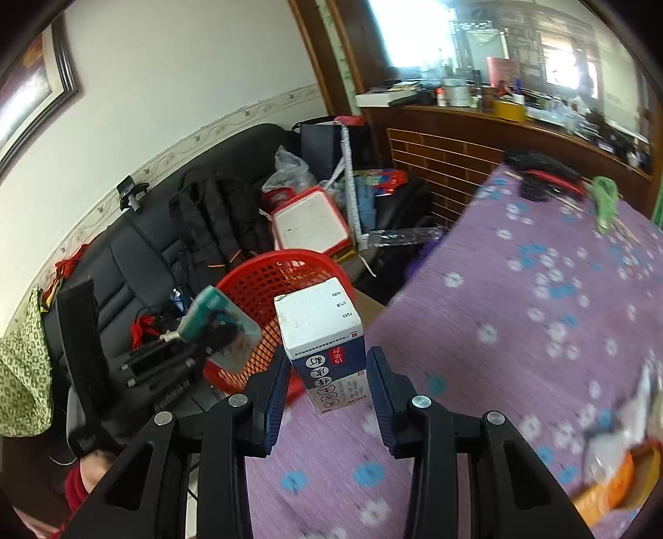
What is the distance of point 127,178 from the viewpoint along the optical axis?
78.5cm

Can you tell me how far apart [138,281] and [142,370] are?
913 millimetres

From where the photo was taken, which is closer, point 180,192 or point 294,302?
point 294,302

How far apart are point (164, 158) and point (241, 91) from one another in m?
0.532

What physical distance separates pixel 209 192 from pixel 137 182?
0.590 metres

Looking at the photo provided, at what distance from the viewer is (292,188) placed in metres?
0.953

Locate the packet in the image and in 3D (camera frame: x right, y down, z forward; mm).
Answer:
(220,328), at (-93, 37, 208)

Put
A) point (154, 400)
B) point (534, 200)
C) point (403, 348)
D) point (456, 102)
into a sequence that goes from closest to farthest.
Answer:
1. point (154, 400)
2. point (403, 348)
3. point (534, 200)
4. point (456, 102)

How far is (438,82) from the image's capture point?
24.73 inches

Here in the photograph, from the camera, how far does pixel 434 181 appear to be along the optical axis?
918 millimetres

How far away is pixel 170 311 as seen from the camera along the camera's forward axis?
88.8cm

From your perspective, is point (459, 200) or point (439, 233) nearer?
point (439, 233)

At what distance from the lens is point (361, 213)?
86.5cm

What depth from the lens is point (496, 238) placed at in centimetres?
31.1

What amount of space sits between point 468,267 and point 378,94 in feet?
2.883

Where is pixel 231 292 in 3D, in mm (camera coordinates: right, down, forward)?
(-138, 8, 350)

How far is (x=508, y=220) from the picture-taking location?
0.327 meters

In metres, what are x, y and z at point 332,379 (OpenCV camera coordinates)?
(0.003, 0.047, 0.123)
